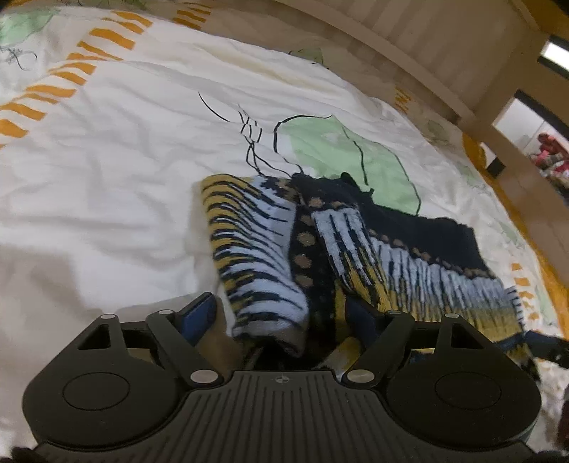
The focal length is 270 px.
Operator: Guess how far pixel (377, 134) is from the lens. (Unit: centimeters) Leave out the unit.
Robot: 48.4
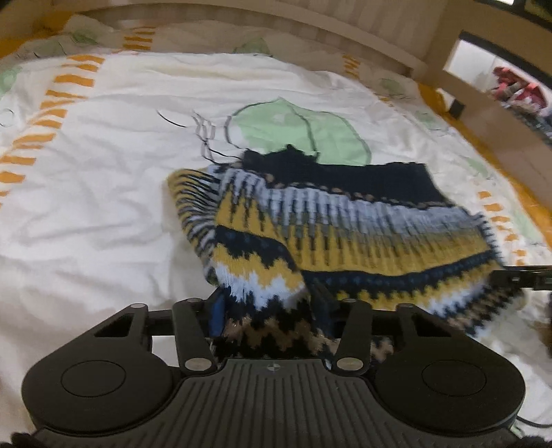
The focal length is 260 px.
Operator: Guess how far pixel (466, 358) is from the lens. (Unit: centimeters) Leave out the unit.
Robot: 5.2
